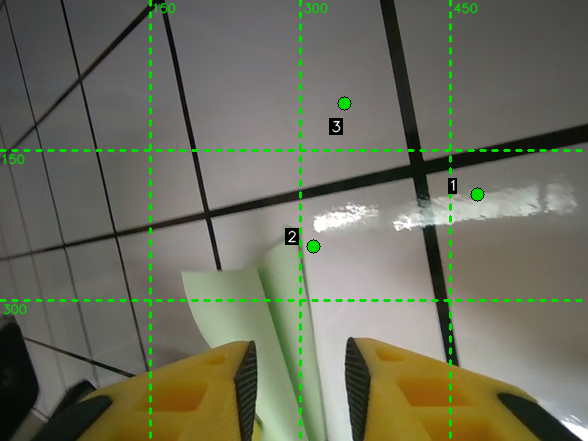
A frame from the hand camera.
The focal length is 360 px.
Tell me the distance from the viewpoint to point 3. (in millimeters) 113mm.
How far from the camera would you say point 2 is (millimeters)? 131mm.
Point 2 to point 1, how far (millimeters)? 57mm.
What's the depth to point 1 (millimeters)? 94mm.
